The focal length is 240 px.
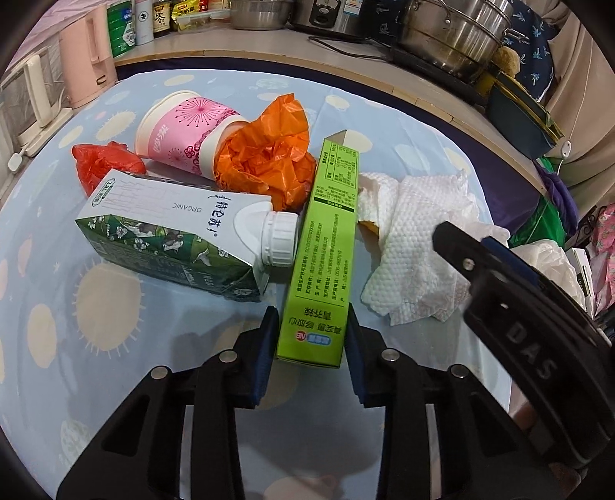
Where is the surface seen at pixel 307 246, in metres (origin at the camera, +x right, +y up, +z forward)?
(0.000, 0.001, 0.115)

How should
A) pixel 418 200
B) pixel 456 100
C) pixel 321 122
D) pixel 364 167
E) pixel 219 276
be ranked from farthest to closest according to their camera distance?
pixel 456 100 → pixel 321 122 → pixel 364 167 → pixel 418 200 → pixel 219 276

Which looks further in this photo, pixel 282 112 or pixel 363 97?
pixel 363 97

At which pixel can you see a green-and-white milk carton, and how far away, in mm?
[165,231], 97 mm

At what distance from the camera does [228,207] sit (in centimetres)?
11.2

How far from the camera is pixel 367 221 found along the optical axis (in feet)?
0.495

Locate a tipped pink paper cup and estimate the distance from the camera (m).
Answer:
[185, 131], 0.137 m

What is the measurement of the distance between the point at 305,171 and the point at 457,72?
0.593 metres

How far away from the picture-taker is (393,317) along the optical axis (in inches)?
5.82

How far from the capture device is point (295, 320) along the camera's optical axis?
9.9 centimetres

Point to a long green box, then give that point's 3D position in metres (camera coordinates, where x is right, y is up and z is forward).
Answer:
(327,246), at (0.009, 0.001, 0.117)

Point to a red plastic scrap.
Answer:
(100, 162)

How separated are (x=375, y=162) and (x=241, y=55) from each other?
0.330 m

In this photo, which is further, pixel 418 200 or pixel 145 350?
pixel 418 200

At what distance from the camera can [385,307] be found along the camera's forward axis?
0.149m

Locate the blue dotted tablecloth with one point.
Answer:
[96, 346]

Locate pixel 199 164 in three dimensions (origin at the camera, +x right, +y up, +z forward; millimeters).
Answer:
(-73, 57, 140)

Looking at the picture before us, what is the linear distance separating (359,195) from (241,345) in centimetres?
11.9

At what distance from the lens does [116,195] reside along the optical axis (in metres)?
0.099

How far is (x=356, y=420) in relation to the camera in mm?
110

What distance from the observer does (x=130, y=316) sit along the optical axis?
0.111 meters

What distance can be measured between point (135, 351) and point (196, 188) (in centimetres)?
10.3
